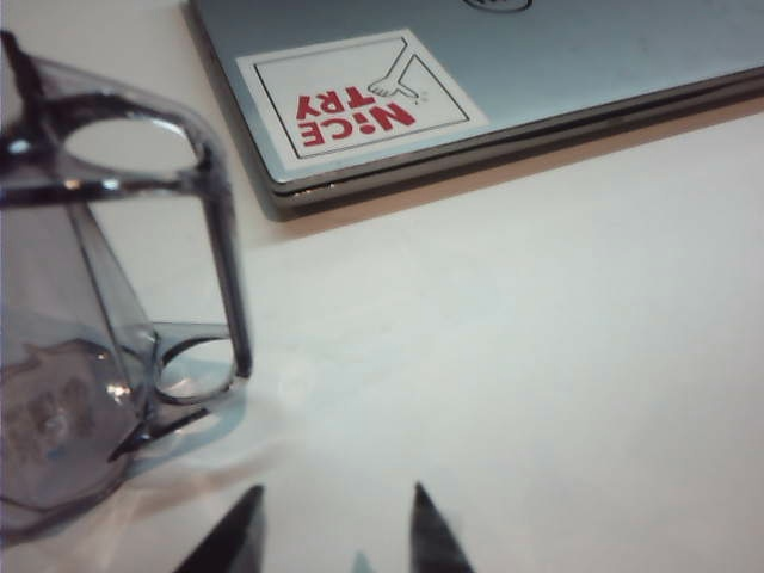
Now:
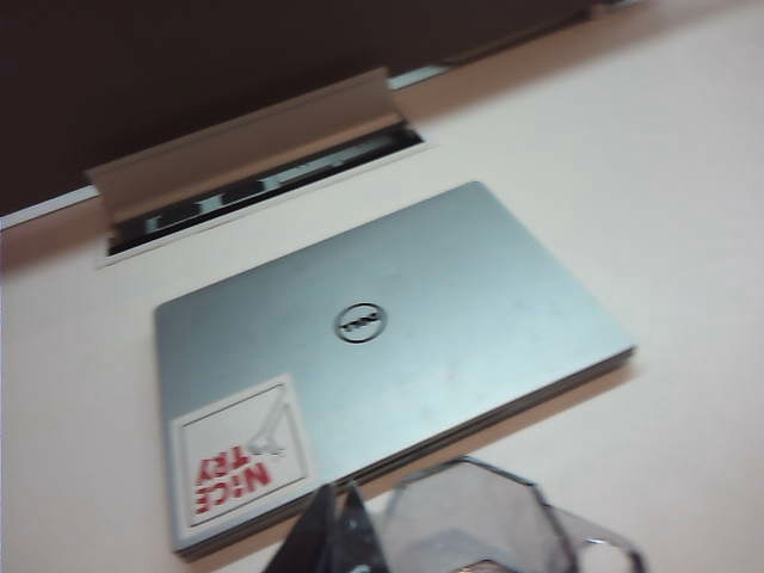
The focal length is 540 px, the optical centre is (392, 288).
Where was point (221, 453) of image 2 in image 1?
[328, 91]
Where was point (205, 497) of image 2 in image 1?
[316, 130]
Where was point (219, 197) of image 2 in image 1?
out of view
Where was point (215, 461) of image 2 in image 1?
[321, 98]
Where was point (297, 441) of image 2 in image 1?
[443, 88]
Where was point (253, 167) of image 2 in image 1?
out of view
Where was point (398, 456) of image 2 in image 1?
[592, 115]
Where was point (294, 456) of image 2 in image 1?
[442, 101]
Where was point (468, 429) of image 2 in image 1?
[671, 104]
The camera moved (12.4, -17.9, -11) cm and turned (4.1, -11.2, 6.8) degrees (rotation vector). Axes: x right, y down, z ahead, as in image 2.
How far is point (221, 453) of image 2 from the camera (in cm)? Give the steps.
Match in image 1: (328, 91)
Lens distortion: small
Without the rotation = (328, 91) rotated by (-4.1, 11.2, -6.8) degrees = (414, 138)
Disparity in y = 138 − 453 = -315 px
Pixels from centre = 138 − 288 = -150 px
Depth = (focal length × move down − pixels from centre × move ahead) / disparity = (540 × (-17.9) − (-150) × (-11)) / (-315) = (-9666 − 1650) / (-315) = -11316 / (-315) = 35.9 cm
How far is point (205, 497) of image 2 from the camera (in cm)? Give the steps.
Match in image 1: (316, 130)
Lens distortion: small
Without the rotation = (316, 130) rotated by (-4.1, 11.2, -6.8) degrees = (407, 176)
Disparity in y = 176 − 497 = -321 px
Pixels from centre = 176 − 288 = -112 px
Depth = (focal length × move down − pixels from centre × move ahead) / disparity = (540 × (-17.9) − (-112) × (-11)) / (-321) = (-9666 − 1232) / (-321) = -10898 / (-321) = 34.0 cm
